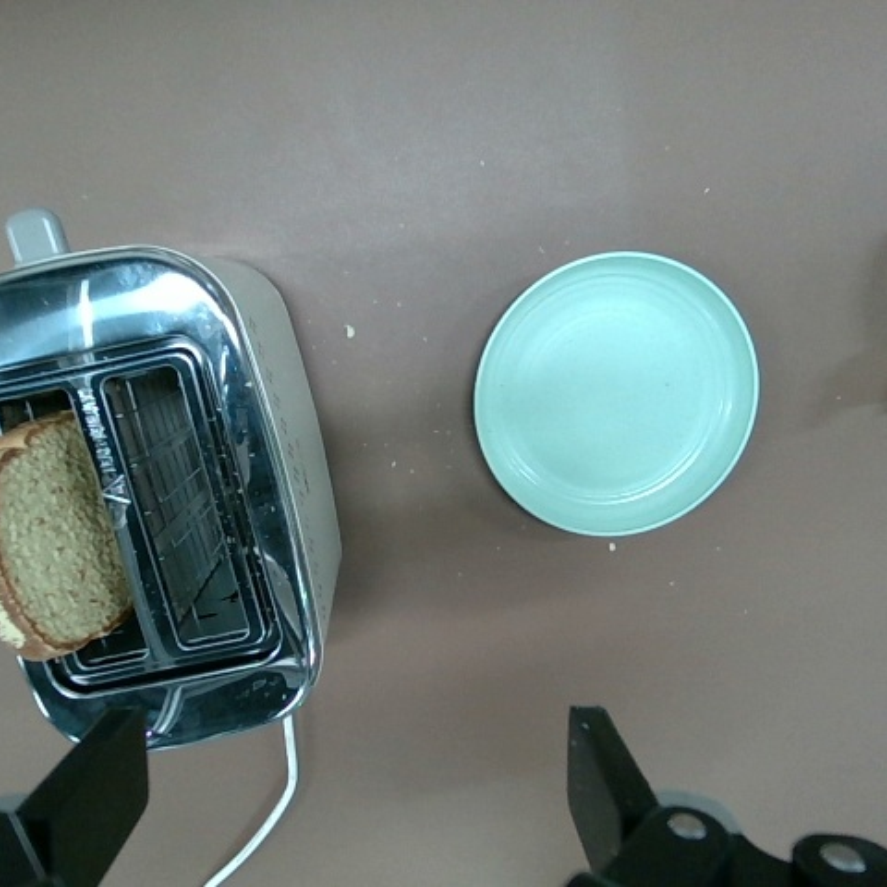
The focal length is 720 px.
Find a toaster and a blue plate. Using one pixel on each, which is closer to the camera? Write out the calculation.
Toaster: at (170, 352), depth ~ 32.2 cm
Blue plate: at (618, 388), depth ~ 51.3 cm
Depths: 32.2 < 51.3
Answer: toaster
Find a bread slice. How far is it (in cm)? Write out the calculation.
Pixel: (32, 527)
Edges: (1, 434), (69, 651)
Size in pixels = sqrt((69 - 1)**2 + (651 - 434)**2) = 227 px
Physical size ~ 10.2 cm
Distance from the camera = focal length * physical size / size in pixels = 720 * 10.2 / 227 = 32.4 cm
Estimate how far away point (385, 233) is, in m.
0.491
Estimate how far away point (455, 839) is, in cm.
60.0
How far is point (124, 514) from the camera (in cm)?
34.0
